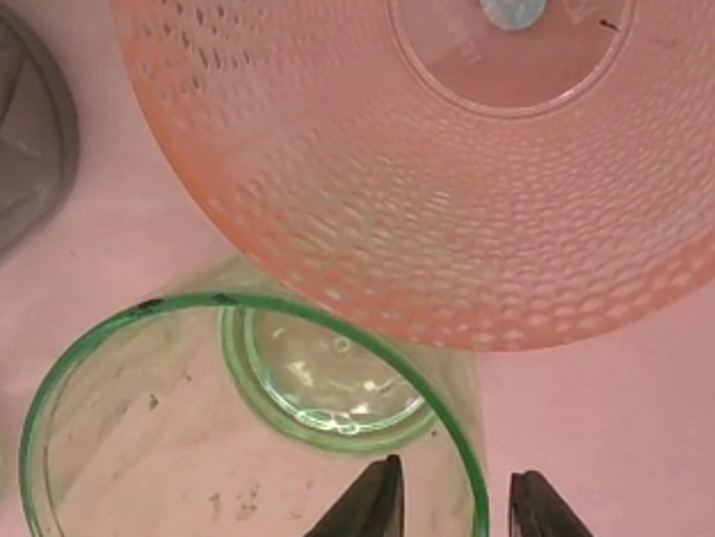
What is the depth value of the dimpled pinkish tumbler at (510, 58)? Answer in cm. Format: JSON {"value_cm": 18.6}
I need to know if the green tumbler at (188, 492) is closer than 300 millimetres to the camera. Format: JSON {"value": true}
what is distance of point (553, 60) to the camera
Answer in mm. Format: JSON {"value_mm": 185}
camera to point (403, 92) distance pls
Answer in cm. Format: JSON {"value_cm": 19.2}
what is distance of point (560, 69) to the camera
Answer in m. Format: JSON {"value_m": 0.185}
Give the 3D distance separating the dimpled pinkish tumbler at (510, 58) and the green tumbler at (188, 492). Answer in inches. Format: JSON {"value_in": 4.3}
